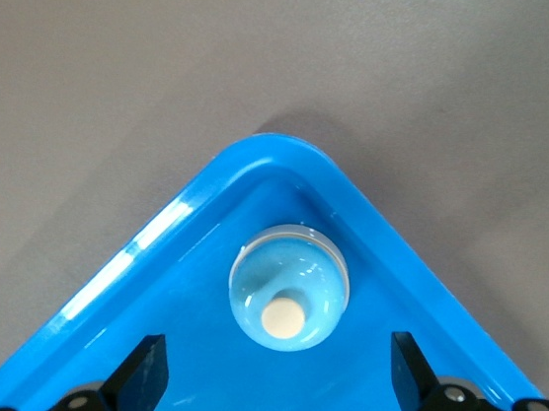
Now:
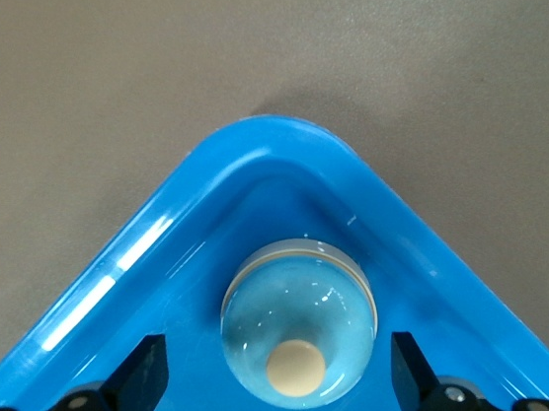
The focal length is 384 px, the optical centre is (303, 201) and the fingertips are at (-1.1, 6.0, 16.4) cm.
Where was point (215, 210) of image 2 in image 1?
[229, 200]
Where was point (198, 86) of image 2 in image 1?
[221, 102]
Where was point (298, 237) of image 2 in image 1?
[293, 223]
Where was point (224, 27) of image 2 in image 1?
[243, 58]
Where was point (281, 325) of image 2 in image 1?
[274, 287]
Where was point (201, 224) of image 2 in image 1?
[218, 210]
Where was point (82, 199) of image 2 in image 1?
[128, 184]
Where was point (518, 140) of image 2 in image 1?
[469, 157]
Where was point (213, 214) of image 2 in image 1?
[228, 203]
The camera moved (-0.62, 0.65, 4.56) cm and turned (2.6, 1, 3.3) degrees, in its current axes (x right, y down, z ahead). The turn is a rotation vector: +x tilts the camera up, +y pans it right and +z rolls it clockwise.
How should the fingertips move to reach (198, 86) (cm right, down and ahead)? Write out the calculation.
In image 1: (221, 102)
Lens distortion: small
With the camera's turn undone = (221, 102) rotated by (-2.6, -1, -3.3) degrees = (210, 125)
Parallax in y = 125 - 86 = 39 px
Pixels from centre = 125 - 201 = -76 px
Depth = (focal length * move down - pixels from centre * move ahead) / parallax = (384 * 0.65 - (-76) * 4.56) / 39 = (249.6 - (-346.56)) / 39 = 596.16 / 39 = 15.3 cm
Right of the camera = (x - centre x) * depth / focal length = (198 - 303) * 15.3 / 384 = -4.2 cm
Down from the camera = (y - centre y) * depth / focal length = (86 - 201) * 15.3 / 384 = -4.6 cm
From the fingertips = (right, down, depth) - fingertips = (-4.2, -4.6, 15.3) - (-1.1, 6.0, 16.4) = (-3.1, -10.6, -1.1) cm
Between the fingers? no
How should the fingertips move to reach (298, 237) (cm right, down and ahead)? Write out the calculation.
In image 1: (293, 223)
Lens distortion: small
With the camera's turn undone = (293, 223) rotated by (-2.6, -1, -3.3) degrees = (288, 241)
Parallax in x = 288 - 298 = -10 px
Pixels from centre = 288 - 303 = -15 px
Depth = (focal length * move right - pixels from centre * move ahead) / parallax = (384 * (-0.62) - (-15) * 4.56) / (-10) = (-238.08 - (-68.4)) / (-10) = -169.68 / (-10) = 17.0 cm
Right of the camera = (x - centre x) * depth / focal length = (298 - 303) * 17.0 / 384 = -0.2 cm
Down from the camera = (y - centre y) * depth / focal length = (237 - 201) * 17.0 / 384 = 1.6 cm
From the fingertips = (right, down, depth) - fingertips = (-0.2, 1.6, 17.0) - (-1.1, 6.0, 16.4) = (0.9, -4.4, 0.6) cm
Between the fingers? no
